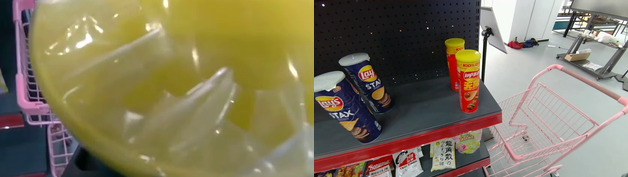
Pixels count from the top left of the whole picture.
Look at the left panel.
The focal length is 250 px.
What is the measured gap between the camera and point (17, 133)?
3.206 ft

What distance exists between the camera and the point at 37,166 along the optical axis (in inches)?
37.11

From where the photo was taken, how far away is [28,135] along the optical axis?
0.98 meters

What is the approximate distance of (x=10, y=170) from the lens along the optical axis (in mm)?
913

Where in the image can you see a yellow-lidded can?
(204, 76)

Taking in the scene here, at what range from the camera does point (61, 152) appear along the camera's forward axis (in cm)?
102.8
